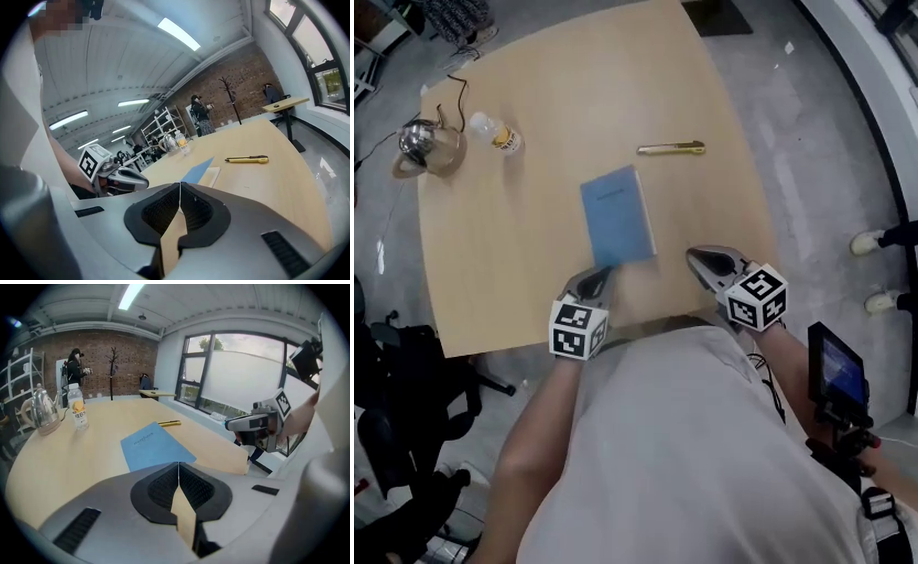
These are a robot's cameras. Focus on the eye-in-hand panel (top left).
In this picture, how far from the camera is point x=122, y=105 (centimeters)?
245.1cm from the camera.
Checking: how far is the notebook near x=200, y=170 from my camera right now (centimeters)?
35.6cm or so.
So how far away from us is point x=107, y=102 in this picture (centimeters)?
About 234.4cm from the camera.
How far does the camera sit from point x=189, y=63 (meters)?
2.261m or so.
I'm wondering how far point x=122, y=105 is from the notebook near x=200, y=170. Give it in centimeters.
It comes to 301.1cm.
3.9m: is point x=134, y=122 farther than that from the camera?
yes
